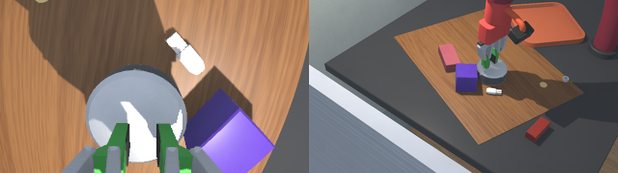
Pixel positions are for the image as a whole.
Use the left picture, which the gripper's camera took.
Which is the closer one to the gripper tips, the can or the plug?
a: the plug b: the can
b: the can
